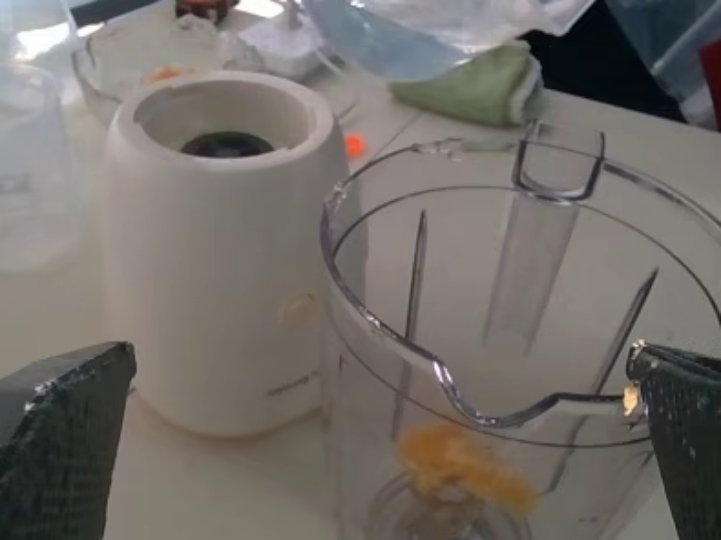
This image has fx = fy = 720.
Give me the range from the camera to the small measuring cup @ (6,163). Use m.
0.432
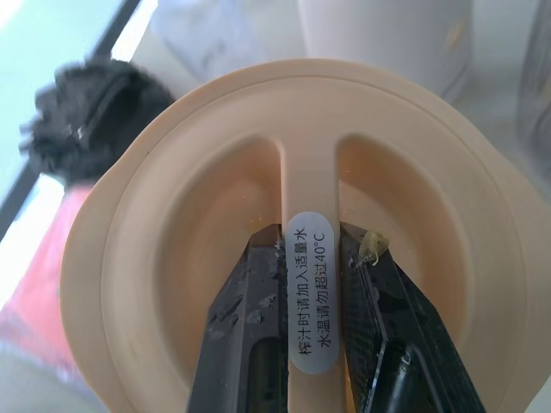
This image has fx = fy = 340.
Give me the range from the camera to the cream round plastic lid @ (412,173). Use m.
0.101
